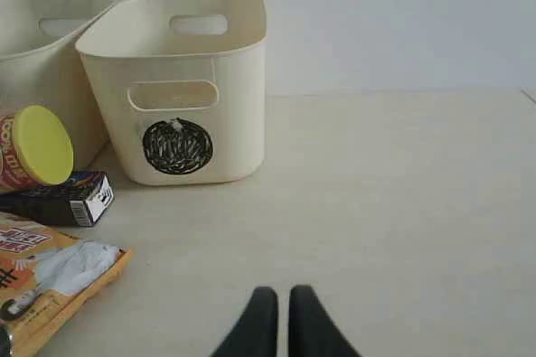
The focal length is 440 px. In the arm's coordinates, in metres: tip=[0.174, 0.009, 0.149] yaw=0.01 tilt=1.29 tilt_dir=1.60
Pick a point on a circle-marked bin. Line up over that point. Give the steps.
Circle-marked bin: at (175, 67)
Where the gripper would land: below the image
Gap right in the image: about -0.096 m
Gap up in the image: about 0.299 m
Image right, in the arm's axes = (cos(yaw), sin(yaw)) = (cos(0.01), sin(0.01)) = (1.000, 0.010)
Image up, in the arm's axes = (-sin(yaw), cos(yaw)) = (-0.010, 1.000)
Move = gap right * image right + gap up * image up = -0.096 * (1.000, 0.010) + 0.299 * (-0.010, 1.000) = (-0.099, 0.298) m
New position = tip + move = (0.174, 0.009) + (-0.099, 0.298) = (0.075, 0.307) m
Length of the move = sqrt((-0.099)^2 + 0.298^2) = 0.314 m
Lined up to begin with (within 0.02 m)? 0.314 >= 0.02, so no
